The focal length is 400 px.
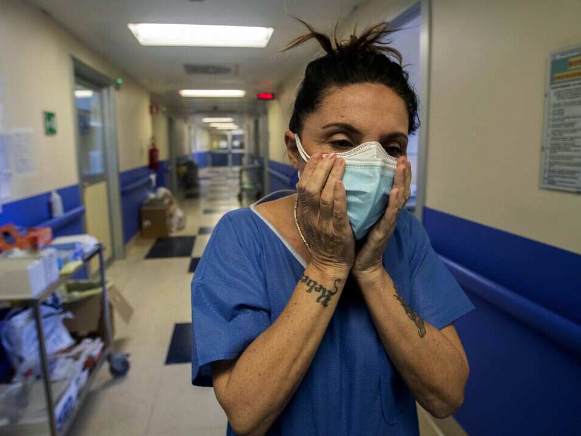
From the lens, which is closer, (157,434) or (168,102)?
(157,434)

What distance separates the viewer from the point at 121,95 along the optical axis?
5050mm

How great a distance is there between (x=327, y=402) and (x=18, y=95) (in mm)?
2829

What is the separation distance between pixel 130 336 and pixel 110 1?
240 cm

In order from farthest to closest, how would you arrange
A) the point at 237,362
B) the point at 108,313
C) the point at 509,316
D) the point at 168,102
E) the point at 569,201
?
1. the point at 168,102
2. the point at 108,313
3. the point at 509,316
4. the point at 569,201
5. the point at 237,362

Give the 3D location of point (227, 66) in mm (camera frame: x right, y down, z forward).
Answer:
(-784, -1872, 4902)

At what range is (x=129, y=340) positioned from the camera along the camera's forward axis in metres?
2.84

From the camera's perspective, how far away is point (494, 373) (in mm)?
1623

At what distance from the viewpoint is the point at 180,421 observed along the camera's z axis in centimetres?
206

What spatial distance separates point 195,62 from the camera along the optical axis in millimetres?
4679

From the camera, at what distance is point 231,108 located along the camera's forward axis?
390 inches

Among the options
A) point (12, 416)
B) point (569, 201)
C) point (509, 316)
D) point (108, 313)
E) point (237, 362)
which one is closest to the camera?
point (237, 362)

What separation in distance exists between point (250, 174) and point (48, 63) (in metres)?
6.81

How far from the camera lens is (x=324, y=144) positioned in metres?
0.82

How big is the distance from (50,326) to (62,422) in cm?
58

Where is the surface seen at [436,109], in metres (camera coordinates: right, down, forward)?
(0.71, -0.53, 1.97)

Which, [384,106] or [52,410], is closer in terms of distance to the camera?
[384,106]

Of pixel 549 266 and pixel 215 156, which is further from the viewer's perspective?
pixel 215 156

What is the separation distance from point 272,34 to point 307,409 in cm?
355

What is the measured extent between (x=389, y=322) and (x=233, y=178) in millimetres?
15148

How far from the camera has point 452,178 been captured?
1.85 m

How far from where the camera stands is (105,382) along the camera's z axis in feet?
7.79

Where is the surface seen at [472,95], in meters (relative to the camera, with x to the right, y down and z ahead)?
(0.75, -0.50, 1.66)
